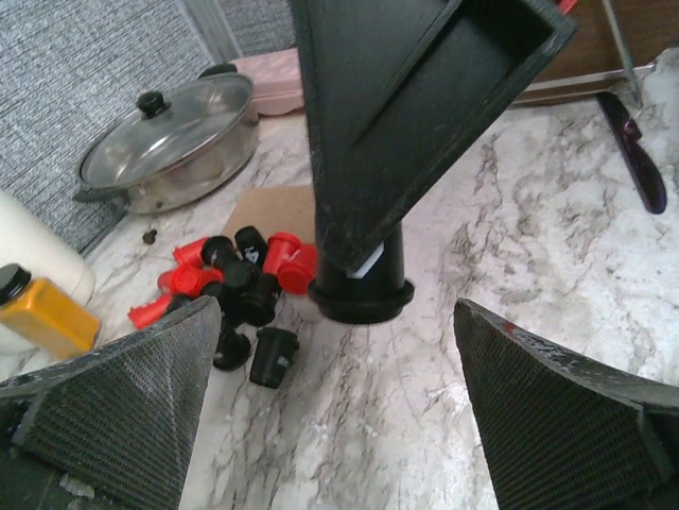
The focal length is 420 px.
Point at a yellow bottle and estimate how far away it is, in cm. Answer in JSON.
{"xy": [36, 310], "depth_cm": 38.0}
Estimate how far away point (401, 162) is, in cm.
11.1
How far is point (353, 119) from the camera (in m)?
0.109
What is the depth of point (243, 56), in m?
0.796
